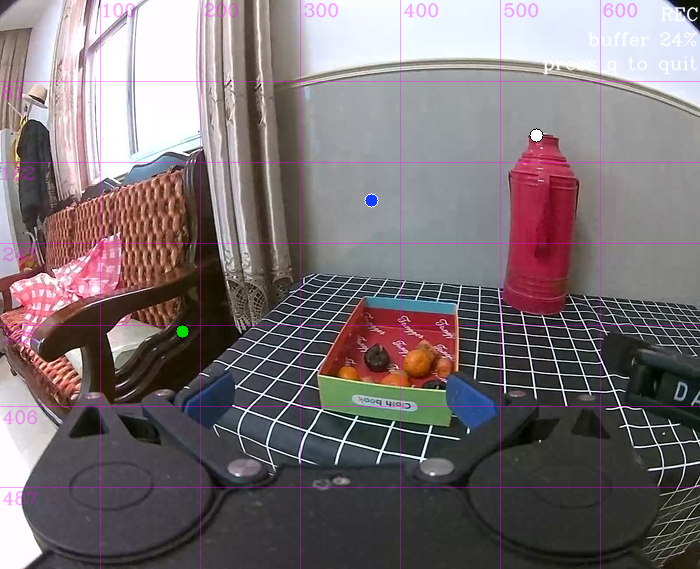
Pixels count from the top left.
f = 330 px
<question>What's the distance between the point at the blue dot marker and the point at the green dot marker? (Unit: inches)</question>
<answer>23.8in</answer>
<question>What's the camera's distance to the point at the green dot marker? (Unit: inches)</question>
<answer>32.0in</answer>
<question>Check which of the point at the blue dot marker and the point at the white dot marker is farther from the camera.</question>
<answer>The point at the blue dot marker</answer>
